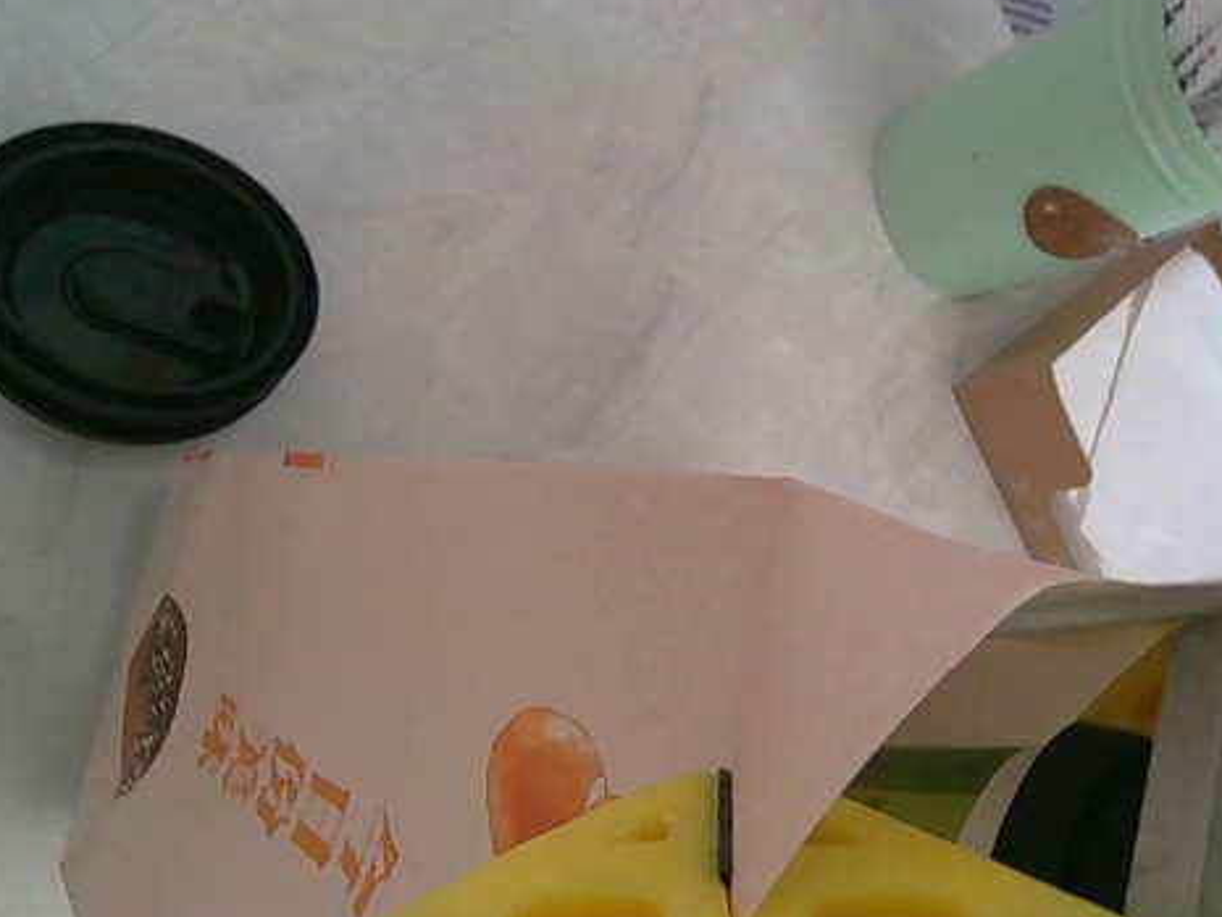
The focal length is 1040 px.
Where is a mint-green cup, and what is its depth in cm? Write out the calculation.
Pixel: (1031, 166)
Edge pixels: (1009, 46), (1090, 257)
Size in the image = √((1090 − 1009)² + (257 − 46)²) = 226 px
Real size ≈ 10.0 cm
Depth = focal length × real size / size in the image = 1040 × 10.0 / 226 = 46.0 cm
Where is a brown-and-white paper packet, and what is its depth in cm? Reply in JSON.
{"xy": [1162, 445], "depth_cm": 54.6}
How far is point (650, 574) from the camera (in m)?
0.112
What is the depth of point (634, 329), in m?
0.411
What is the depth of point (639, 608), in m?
0.112
